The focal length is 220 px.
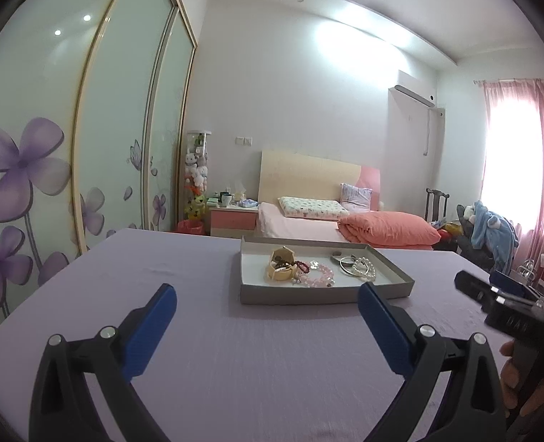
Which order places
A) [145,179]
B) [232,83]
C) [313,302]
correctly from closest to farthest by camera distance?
[313,302] → [145,179] → [232,83]

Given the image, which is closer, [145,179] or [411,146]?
[145,179]

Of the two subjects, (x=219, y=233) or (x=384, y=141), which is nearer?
(x=219, y=233)

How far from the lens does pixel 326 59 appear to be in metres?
2.081

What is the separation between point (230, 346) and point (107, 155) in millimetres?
1136

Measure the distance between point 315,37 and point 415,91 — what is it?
1518mm

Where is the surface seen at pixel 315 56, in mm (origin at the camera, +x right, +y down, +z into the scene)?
(527, -1967, 2055)

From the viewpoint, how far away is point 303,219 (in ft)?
6.539

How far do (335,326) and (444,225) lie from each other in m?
2.541

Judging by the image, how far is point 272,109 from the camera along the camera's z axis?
219.1cm

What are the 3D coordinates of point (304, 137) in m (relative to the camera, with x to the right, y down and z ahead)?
(0.369, -0.928, 2.318)

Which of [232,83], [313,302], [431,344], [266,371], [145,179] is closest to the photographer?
[431,344]

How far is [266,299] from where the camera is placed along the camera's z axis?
0.311 meters

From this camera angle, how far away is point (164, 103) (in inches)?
58.48

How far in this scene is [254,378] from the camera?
185 millimetres

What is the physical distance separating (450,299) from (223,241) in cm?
55.8

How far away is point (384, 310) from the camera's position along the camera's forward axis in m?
0.082

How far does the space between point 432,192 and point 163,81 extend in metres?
3.111

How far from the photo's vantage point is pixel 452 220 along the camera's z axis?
2263 millimetres

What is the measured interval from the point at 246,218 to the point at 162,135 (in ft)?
3.595

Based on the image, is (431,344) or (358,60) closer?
(431,344)

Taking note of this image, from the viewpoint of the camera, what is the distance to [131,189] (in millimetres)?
1206

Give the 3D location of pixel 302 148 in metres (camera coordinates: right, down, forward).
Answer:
(0.344, -0.807, 2.347)
